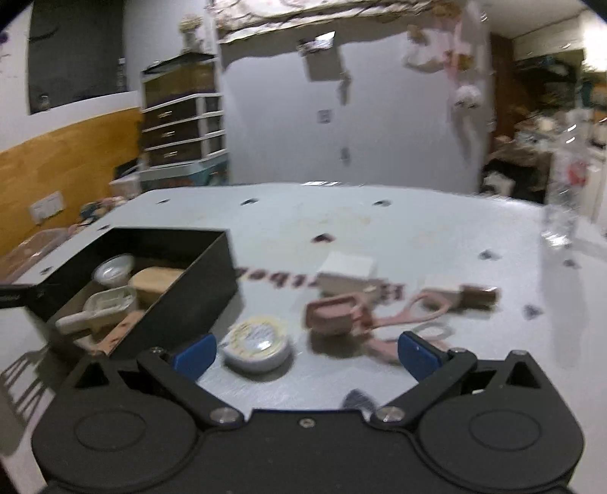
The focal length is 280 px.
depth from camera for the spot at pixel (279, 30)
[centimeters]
83.2

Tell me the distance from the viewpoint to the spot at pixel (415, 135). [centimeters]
97.0

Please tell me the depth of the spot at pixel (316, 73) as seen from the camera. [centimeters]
93.9

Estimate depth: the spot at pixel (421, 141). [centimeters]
97.6

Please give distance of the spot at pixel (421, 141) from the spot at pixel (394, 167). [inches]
6.1

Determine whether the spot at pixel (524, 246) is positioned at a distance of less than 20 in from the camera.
yes

